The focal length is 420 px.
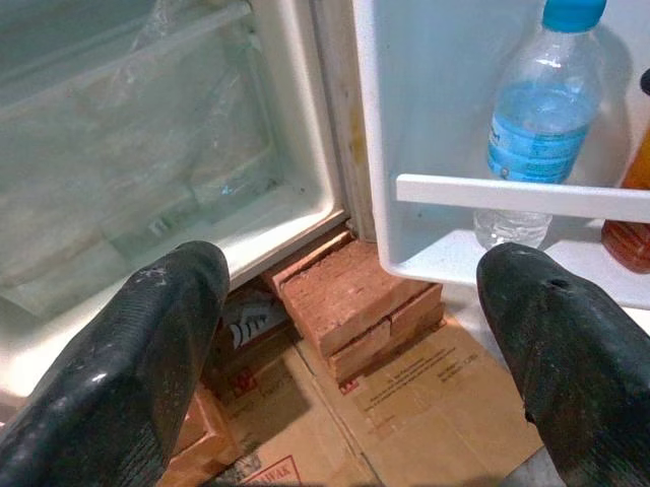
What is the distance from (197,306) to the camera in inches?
3.17

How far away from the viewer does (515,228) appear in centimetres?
36.4

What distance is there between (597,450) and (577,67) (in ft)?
0.895

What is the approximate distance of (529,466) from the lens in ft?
1.724

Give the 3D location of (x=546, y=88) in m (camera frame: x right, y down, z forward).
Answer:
(0.143, -0.101, 0.271)

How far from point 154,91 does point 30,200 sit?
0.513ft

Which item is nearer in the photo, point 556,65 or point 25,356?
point 556,65

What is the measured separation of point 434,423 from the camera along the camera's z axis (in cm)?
56.5

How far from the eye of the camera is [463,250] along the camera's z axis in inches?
15.22

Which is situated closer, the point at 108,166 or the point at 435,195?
the point at 435,195

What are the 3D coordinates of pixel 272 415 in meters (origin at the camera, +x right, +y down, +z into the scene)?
(-0.084, 0.256, 0.600)

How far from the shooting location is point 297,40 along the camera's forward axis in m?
0.357

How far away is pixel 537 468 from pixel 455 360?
165 millimetres

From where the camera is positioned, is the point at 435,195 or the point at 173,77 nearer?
the point at 435,195

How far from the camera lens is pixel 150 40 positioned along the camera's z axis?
1.195 feet

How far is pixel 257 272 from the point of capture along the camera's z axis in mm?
499

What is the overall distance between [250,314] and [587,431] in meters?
0.669
